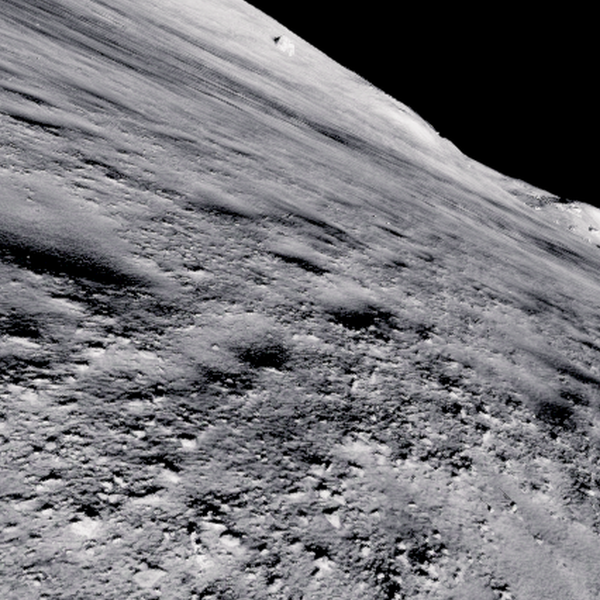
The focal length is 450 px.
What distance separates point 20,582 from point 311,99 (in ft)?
176

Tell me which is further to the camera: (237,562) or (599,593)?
(599,593)

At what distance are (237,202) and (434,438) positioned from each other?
13.0 feet

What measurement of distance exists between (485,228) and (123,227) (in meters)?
16.2

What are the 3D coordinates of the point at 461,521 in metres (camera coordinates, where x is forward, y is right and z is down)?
(2.40, 0.88, 1.20)

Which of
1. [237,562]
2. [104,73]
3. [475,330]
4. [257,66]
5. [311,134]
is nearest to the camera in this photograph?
[237,562]

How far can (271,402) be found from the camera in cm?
264

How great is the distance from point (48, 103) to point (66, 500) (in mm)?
5872

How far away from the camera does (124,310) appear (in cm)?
285

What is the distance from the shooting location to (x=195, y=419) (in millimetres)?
2303

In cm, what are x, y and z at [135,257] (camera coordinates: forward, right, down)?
(348, -119, -33)

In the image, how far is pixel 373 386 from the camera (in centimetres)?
325

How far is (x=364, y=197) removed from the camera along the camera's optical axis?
10.6 metres

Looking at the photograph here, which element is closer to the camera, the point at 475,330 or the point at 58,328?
the point at 58,328

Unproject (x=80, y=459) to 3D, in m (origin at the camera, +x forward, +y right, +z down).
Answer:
(1.89, -0.84, 0.62)

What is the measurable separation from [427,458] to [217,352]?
145 cm

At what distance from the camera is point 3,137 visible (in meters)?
4.43

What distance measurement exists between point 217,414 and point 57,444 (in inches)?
28.2

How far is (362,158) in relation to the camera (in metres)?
20.4

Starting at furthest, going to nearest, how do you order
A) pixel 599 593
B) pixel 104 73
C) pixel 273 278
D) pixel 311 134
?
1. pixel 311 134
2. pixel 104 73
3. pixel 273 278
4. pixel 599 593

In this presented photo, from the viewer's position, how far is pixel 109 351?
2484 millimetres

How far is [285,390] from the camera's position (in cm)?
279

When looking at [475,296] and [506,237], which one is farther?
[506,237]
